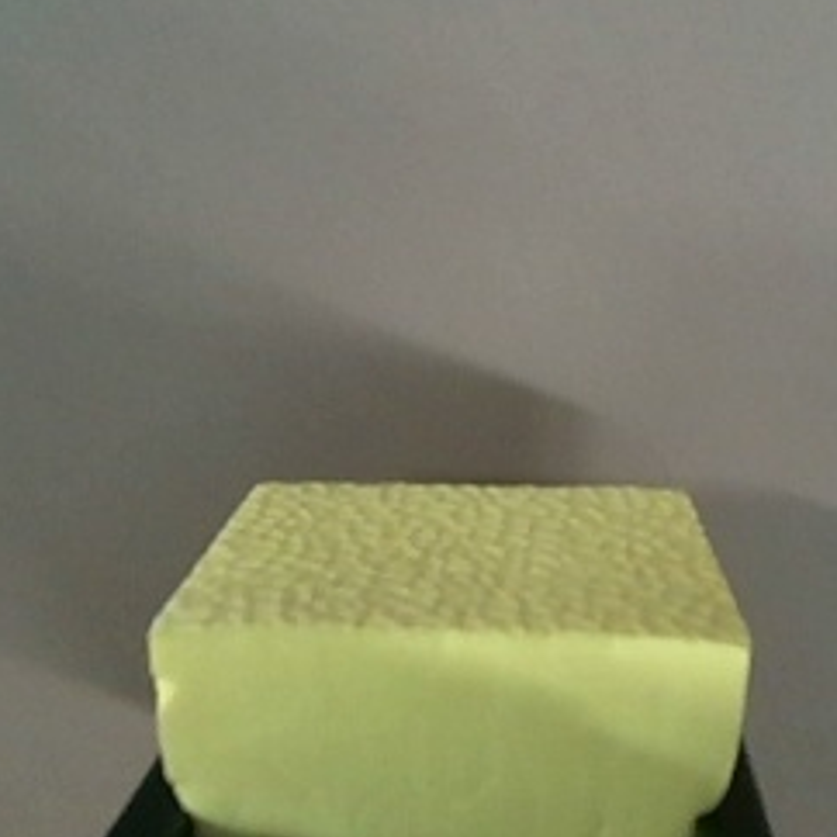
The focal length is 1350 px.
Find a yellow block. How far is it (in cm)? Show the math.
Pixel: (451, 700)
Edge pixels: (191, 812), (703, 812)
Span in pixels = 703 - 191 = 512 px
Real span ≈ 5.2 cm
Depth = focal length × real span / span in pixels = 1350 × 5.2 / 512 = 13.7 cm
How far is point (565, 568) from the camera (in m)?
0.15
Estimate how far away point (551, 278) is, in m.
0.21
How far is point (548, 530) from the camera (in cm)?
16.8
